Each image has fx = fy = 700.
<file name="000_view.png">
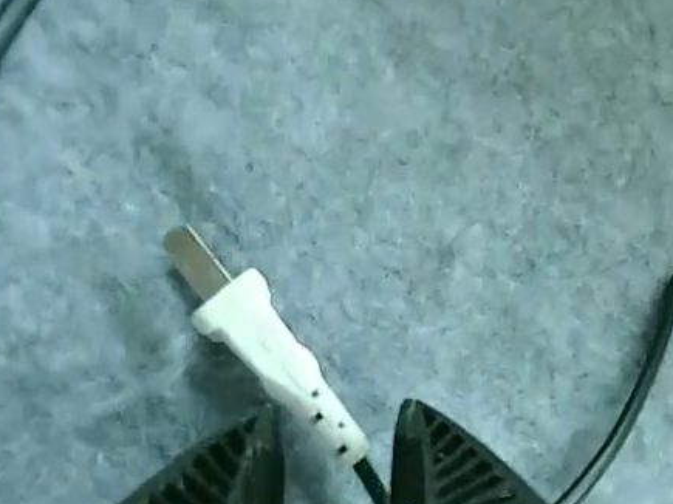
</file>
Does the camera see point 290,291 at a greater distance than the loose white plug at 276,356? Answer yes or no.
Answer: Yes
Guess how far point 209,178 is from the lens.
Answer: Approximately 15.2 centimetres
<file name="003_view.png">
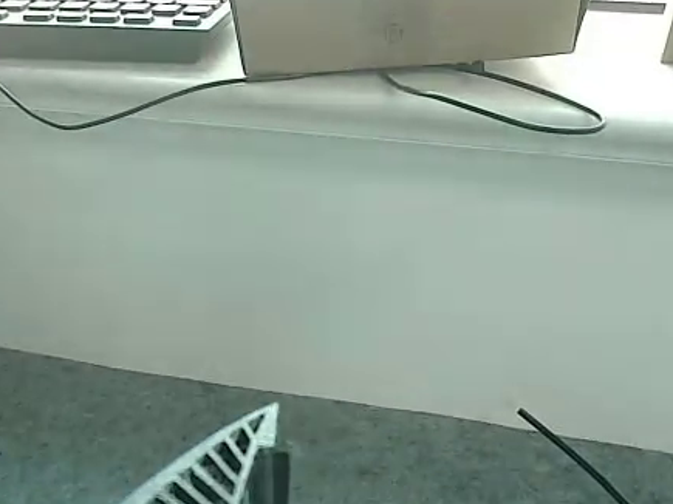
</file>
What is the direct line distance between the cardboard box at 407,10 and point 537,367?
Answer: Approximately 26.2 centimetres
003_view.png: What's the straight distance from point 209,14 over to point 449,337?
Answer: Approximately 26.5 centimetres
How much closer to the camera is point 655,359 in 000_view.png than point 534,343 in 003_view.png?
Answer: 31.2 centimetres
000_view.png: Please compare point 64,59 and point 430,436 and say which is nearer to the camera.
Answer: Point 430,436
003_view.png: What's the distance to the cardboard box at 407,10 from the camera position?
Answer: Approximately 37.4 centimetres
